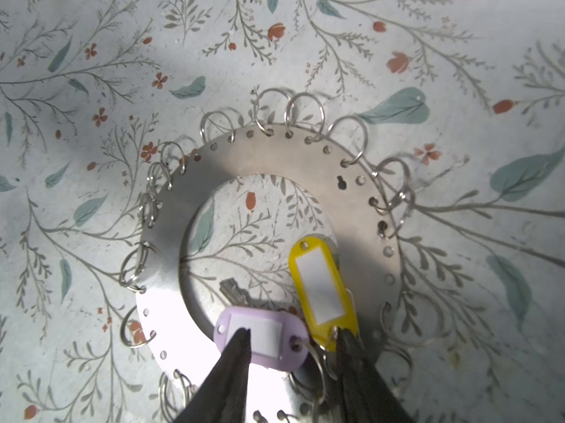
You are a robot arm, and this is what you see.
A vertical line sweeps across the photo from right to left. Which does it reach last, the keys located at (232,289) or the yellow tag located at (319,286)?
the keys
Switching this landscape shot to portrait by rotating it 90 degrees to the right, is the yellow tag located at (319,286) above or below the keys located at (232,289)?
below
